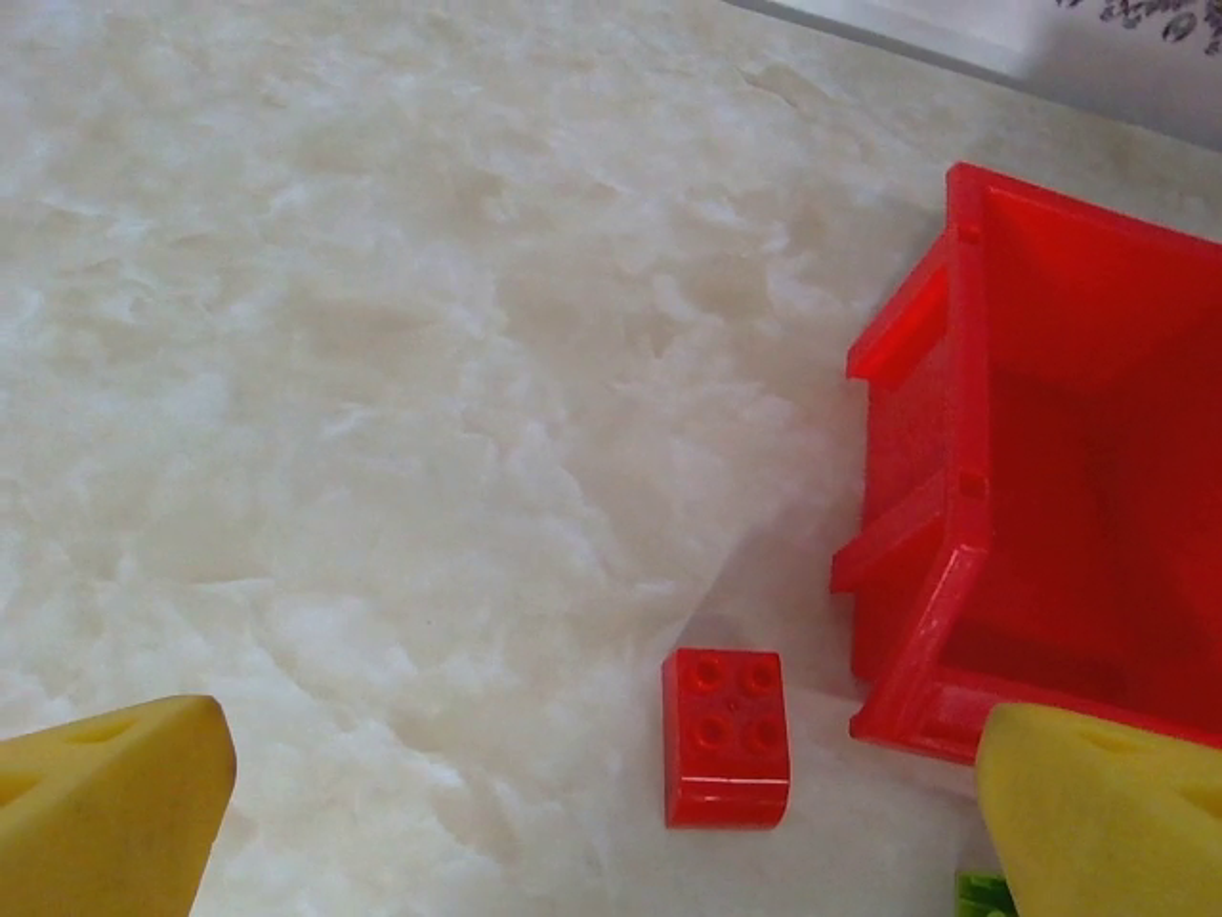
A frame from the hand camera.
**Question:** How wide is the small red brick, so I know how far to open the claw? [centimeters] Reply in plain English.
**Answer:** It's about 3.5 cm across.

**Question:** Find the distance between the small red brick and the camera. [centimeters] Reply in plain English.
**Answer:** The depth is 20.7 cm.

